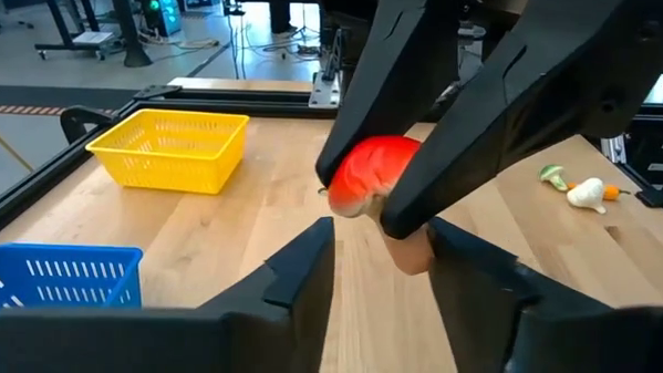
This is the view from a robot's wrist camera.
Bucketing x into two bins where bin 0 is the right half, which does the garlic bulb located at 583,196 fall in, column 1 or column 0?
column 0

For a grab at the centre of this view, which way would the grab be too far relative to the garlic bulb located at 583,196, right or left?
left

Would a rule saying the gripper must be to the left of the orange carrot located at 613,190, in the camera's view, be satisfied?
yes

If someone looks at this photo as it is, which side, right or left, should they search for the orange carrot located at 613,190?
right

